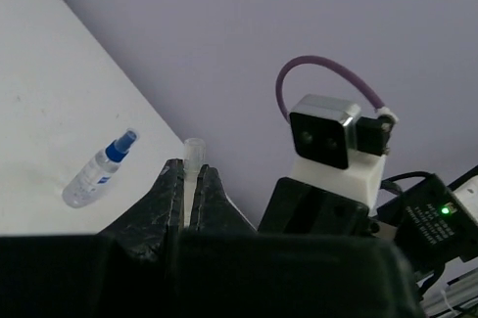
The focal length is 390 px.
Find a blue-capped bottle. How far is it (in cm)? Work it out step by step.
Position in the image: (83, 191)
Edges: (91, 158), (110, 176)
Apparent span = sqrt((110 - 91)**2 + (176 - 158)**2) = 26 px
True span ~ 3.1 cm
Distance from the camera = focal length * true span / apparent span = 390 * 3.1 / 26 = 46.5 cm
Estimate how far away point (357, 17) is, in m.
0.656
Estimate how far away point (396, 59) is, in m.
0.646
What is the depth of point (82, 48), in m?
0.745
